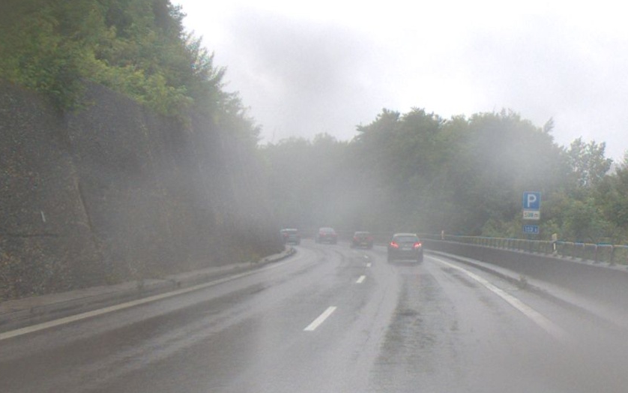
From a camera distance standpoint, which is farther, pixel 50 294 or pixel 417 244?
pixel 417 244

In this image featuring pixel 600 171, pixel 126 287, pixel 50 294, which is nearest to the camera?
pixel 50 294

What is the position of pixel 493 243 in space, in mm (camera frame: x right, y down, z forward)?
(6291, 1558, 42111)

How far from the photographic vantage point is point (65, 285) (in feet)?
83.8

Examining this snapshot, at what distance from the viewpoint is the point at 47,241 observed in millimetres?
25098

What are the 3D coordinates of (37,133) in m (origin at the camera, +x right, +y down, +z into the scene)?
(-5.81, -1.27, 26.76)

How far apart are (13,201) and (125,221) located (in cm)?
867

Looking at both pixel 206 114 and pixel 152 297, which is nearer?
pixel 152 297

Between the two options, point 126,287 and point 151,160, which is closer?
point 126,287

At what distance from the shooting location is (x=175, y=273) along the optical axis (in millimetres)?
36830

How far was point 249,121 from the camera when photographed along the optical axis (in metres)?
75.9

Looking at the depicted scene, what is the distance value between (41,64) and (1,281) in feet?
27.4

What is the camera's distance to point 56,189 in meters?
26.9

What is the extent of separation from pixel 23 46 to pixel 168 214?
33.2ft

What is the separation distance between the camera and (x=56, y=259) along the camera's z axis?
1000 inches

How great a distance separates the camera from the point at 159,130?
40908 millimetres

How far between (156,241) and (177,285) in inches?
127

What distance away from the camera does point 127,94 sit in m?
39.4

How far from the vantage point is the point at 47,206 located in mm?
25988

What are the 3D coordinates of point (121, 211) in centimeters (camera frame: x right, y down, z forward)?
(-494, 37, 3237)

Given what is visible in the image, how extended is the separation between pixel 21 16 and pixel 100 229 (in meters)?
7.54

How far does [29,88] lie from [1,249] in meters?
7.09

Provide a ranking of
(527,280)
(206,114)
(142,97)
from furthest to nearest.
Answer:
(206,114) > (142,97) > (527,280)
